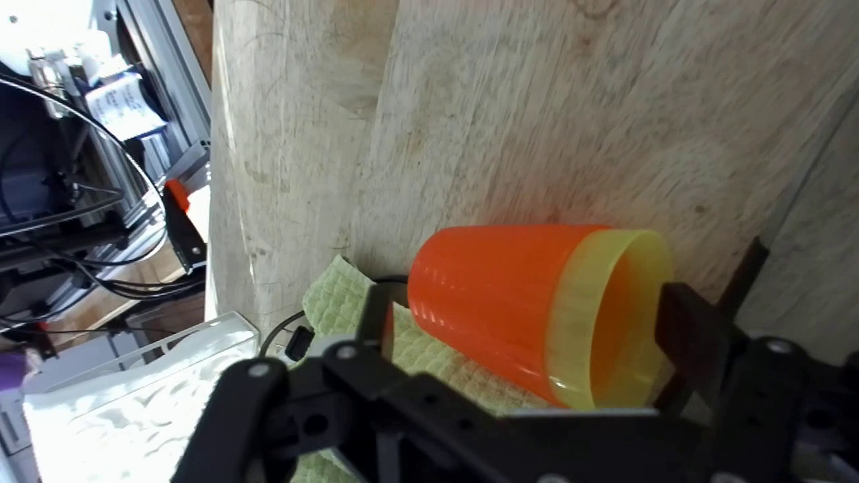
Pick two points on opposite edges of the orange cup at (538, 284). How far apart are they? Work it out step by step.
Real size: about 6.4 cm
Endpoints: (528, 389), (545, 225)
Size in pixels = sqrt((545 - 528)^2 + (389 - 225)^2) = 165 px
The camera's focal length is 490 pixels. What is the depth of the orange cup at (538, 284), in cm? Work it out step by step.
Depth = focal length * real size / size in pixels = 490 * 6.4 / 165 = 19.0 cm
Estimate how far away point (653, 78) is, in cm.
19.3
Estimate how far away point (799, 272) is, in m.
0.183
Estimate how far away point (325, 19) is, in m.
0.287
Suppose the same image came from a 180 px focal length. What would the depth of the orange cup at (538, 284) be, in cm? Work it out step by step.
Depth = focal length * real size / size in pixels = 180 * 6.4 / 165 = 7.0 cm
